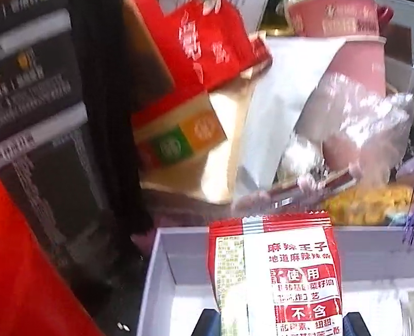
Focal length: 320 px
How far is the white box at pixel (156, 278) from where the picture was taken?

By my estimate, the white box at pixel (156, 278) is 0.168 metres from the camera.

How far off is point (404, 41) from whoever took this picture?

From the viewpoint of this photo, point (404, 41) is 0.308 metres away.

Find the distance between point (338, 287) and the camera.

In this image, the depth of point (338, 287) is roughly 0.109 metres.

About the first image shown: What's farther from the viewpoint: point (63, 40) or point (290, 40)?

From the camera's viewpoint, the farther of point (63, 40) and point (290, 40) is point (290, 40).

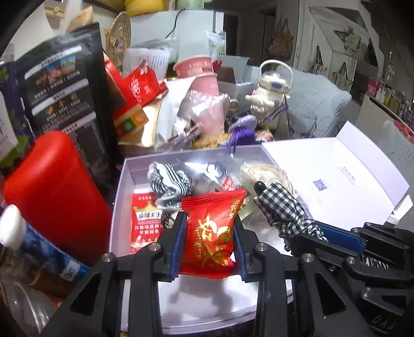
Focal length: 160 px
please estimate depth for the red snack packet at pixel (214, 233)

In this image, the depth of the red snack packet at pixel (214, 233) is roughly 0.097 metres.

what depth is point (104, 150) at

The depth of point (104, 150) is 0.201 metres.

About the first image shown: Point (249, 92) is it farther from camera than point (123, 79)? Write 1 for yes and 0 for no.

1

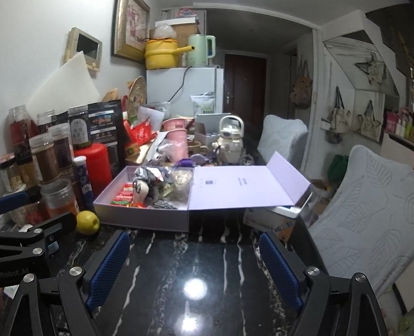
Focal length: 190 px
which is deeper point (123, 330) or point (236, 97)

Comparing how far point (123, 330) and point (236, 97) are from the camera, the farther is point (236, 97).

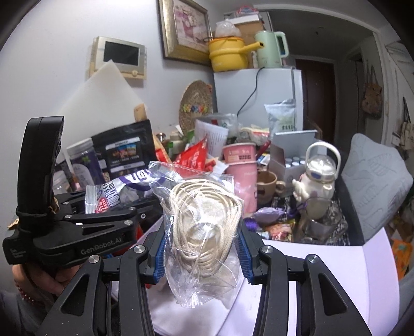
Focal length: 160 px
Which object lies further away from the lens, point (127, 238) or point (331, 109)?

Comparing point (127, 238) with point (331, 109), the object at greater depth is point (331, 109).

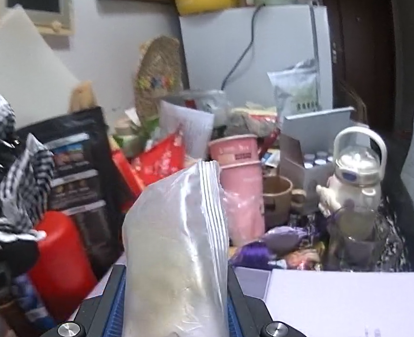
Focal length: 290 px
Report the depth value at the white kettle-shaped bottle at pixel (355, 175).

The white kettle-shaped bottle at pixel (355, 175) is at a depth of 0.415 metres.

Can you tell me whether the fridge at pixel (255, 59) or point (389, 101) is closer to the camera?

The fridge at pixel (255, 59) and point (389, 101) differ in depth, and the closer of them is the fridge at pixel (255, 59).

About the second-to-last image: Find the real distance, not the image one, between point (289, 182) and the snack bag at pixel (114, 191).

The estimated distance from the snack bag at pixel (114, 191) to point (289, 182) is 0.441 metres.

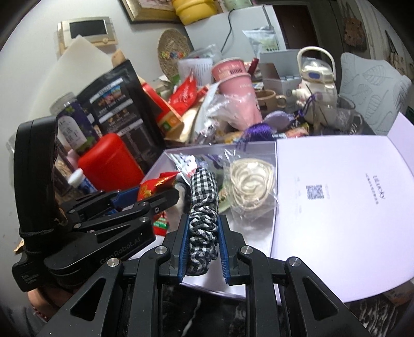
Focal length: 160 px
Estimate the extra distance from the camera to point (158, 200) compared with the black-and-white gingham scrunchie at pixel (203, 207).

Seen from the camera, point (158, 200) lies further off than the black-and-white gingham scrunchie at pixel (203, 207) by about 0.025 metres.

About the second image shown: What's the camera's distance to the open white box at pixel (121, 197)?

The image puts the open white box at pixel (121, 197) at a depth of 0.180 metres.

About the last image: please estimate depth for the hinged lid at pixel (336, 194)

The depth of the hinged lid at pixel (336, 194) is 0.121 metres.

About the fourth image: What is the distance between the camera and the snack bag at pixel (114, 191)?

By my estimate, the snack bag at pixel (114, 191) is 0.135 metres from the camera.

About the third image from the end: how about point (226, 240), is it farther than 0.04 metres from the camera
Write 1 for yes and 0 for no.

1

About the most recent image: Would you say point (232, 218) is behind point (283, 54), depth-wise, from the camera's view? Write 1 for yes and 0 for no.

0

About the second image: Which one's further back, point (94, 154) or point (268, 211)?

Ranking point (94, 154) and point (268, 211) by depth, the farther comes out as point (94, 154).

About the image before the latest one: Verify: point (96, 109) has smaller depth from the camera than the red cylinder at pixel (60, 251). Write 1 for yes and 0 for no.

0

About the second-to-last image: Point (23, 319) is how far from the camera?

Along the camera's viewing axis, point (23, 319) is 0.291 metres out.

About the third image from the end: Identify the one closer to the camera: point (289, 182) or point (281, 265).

Measured from the camera, the closer of point (289, 182) and point (281, 265) is point (281, 265).

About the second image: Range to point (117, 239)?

In camera coordinates, point (117, 239) has a depth of 0.142 metres.

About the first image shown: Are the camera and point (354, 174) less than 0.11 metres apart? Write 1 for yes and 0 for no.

0

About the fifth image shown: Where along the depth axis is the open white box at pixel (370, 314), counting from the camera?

Measured from the camera, the open white box at pixel (370, 314) is 0.256 metres away.

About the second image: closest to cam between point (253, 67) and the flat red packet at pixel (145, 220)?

In the comparison between point (253, 67) and the flat red packet at pixel (145, 220), the closer to the camera is the flat red packet at pixel (145, 220).

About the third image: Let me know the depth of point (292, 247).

Point (292, 247) has a depth from the camera of 0.338 metres.

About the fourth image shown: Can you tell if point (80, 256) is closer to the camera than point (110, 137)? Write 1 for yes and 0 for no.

1

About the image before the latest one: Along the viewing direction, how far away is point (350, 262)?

The depth of point (350, 262) is 0.341 metres.

